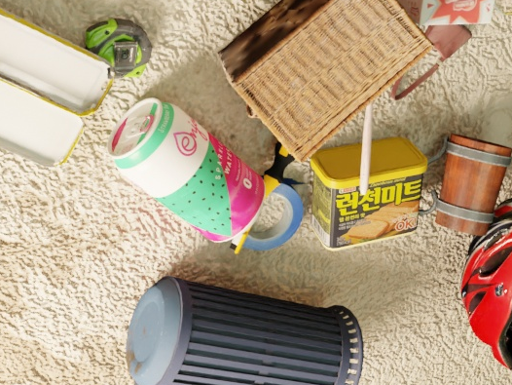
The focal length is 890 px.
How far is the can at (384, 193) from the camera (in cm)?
106.6
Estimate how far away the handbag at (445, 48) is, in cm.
105.0
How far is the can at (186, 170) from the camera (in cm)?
94.1
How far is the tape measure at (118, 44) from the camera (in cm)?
87.9
